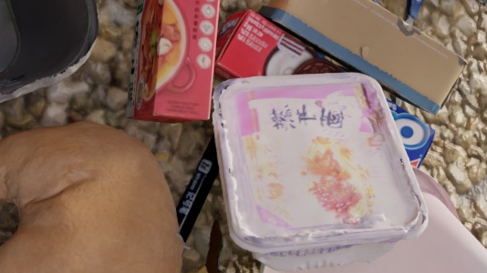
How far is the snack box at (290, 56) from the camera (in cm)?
72.5
